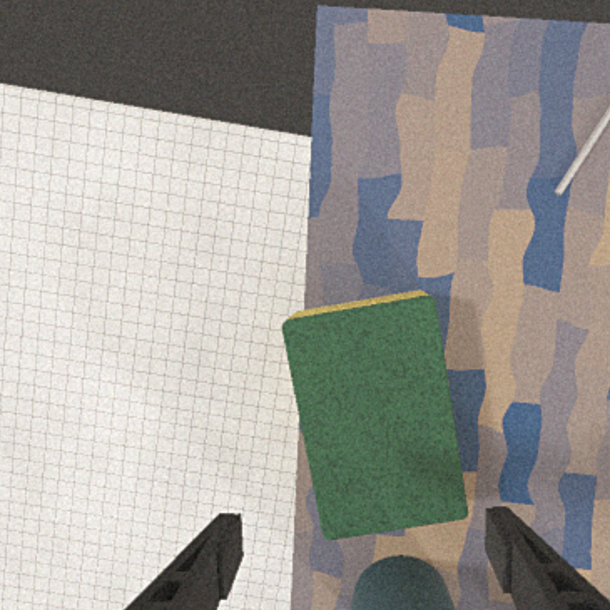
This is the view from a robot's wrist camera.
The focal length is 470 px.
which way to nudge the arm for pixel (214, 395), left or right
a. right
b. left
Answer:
b
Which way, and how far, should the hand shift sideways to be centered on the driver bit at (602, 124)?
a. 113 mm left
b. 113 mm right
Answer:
b
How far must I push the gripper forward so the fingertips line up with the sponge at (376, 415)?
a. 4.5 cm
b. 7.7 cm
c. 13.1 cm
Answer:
b
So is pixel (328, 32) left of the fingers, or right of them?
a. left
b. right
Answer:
a
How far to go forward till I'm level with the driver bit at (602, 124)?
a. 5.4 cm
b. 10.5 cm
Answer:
b
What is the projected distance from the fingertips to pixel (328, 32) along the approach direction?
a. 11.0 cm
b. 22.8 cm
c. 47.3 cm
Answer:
a
